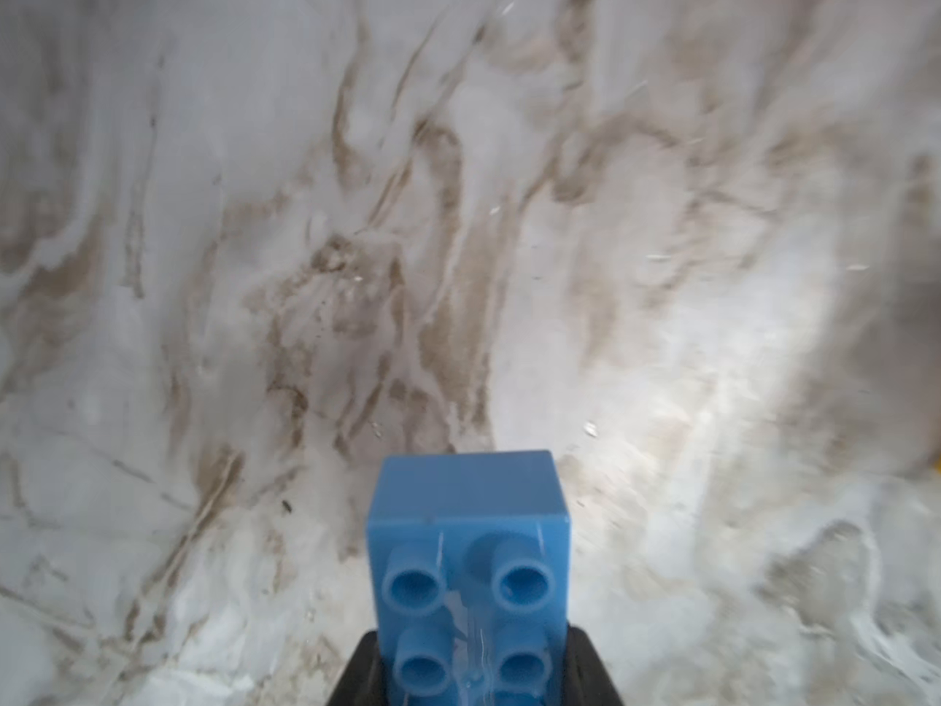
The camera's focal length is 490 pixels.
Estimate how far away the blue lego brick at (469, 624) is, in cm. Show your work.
Actual size ≈ 3.0 cm
Opposite edges: (378, 624), (566, 624)
Apparent size = 566 - 378 = 188 px
Distance = focal length × actual size / apparent size = 490 × 3.0 / 188 = 7.8 cm
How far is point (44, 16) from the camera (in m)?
0.11
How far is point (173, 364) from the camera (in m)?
0.13
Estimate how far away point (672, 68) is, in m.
0.11
